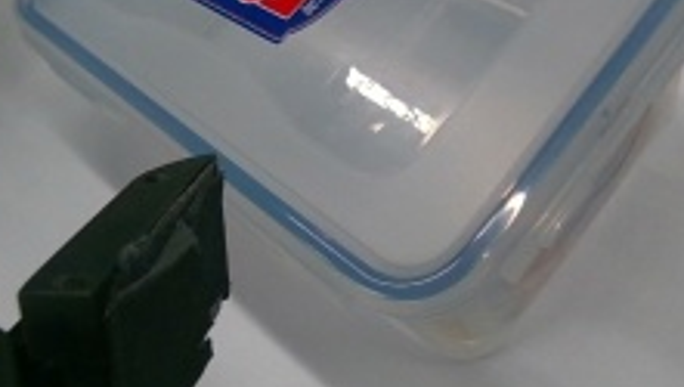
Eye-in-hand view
Prompt: What depth does the camera see the box seen at x=376, y=51 at? Give it in cm.
Response: Around 16.2 centimetres.

Prompt: What's the depth to the point at x=147, y=233? Give it in cm.
Response: Around 7.9 centimetres.

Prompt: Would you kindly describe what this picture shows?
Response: A dark gripper finger is next to a see-through lidded container with a red, white and blue label, resting on a pale surface.

Prompt: how far is it the point at x=147, y=233 to the box seen at x=376, y=51
Give it in cm.
Response: Around 9.6 centimetres.

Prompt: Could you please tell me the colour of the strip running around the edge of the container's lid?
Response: Blue

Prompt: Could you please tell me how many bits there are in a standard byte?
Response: Eight bits

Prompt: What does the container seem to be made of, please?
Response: The container seems to be made of plastic.

Prompt: Distance, the point at x=20, y=66 to the point at x=66, y=100? Give it in cm.
Response: Around 4.1 centimetres.

